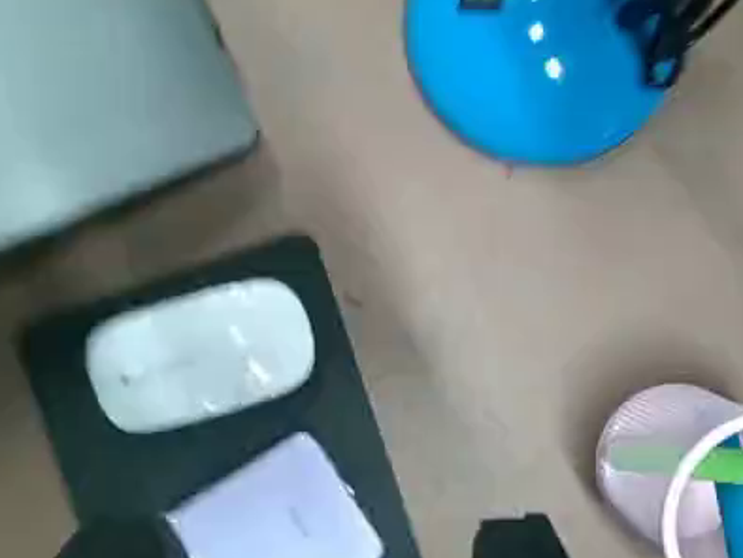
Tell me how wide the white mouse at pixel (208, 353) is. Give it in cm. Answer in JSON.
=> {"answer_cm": 6.0}
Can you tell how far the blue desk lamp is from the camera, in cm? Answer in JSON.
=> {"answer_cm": 35.5}
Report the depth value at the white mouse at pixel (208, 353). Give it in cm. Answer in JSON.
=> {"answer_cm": 34.9}
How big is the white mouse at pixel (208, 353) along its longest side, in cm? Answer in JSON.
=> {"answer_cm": 10.9}
